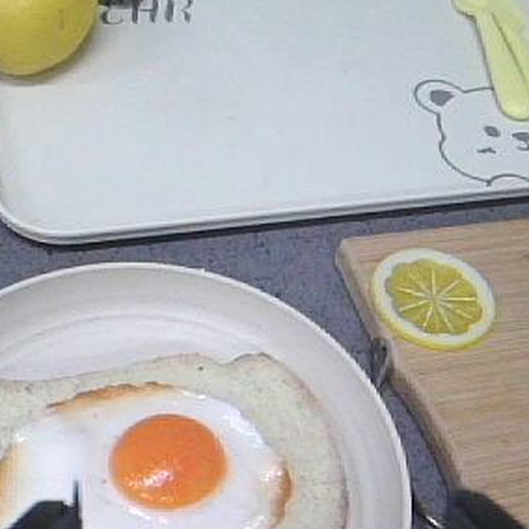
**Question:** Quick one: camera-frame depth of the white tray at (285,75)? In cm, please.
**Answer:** 54.6 cm

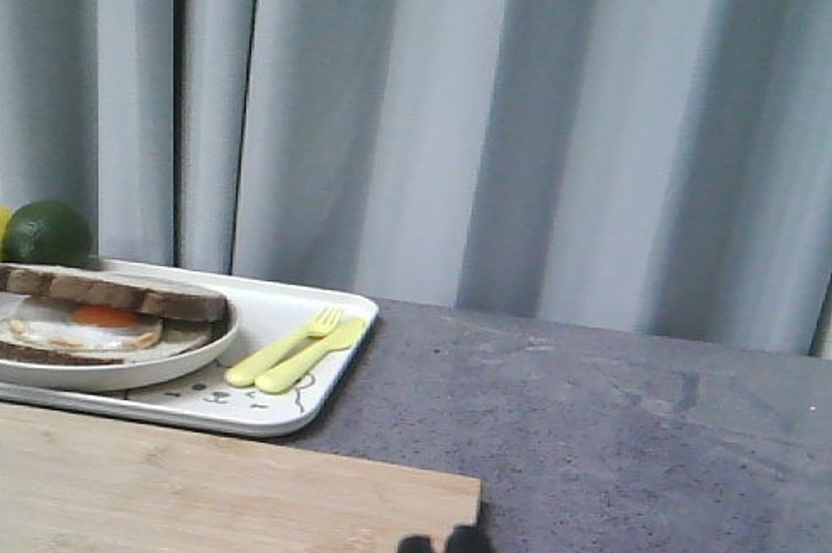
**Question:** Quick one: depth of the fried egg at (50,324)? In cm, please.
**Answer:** 55.9 cm

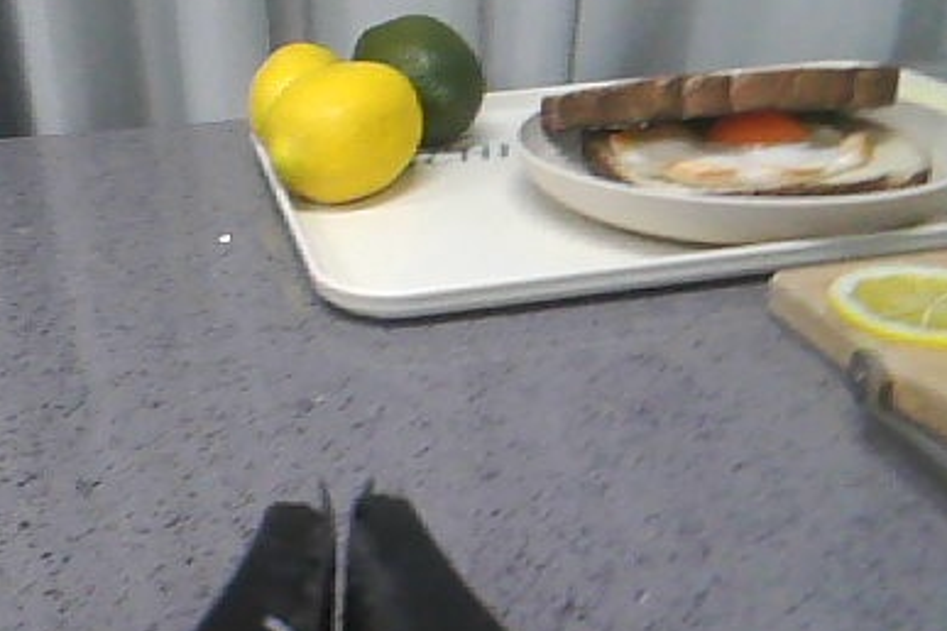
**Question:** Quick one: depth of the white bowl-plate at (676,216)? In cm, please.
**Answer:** 47.0 cm

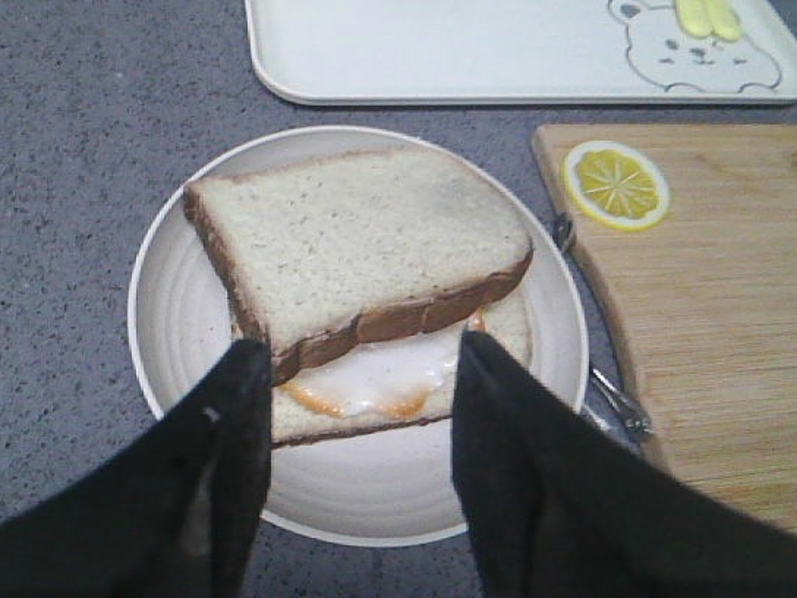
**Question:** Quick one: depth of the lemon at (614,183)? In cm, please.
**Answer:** 38.9 cm

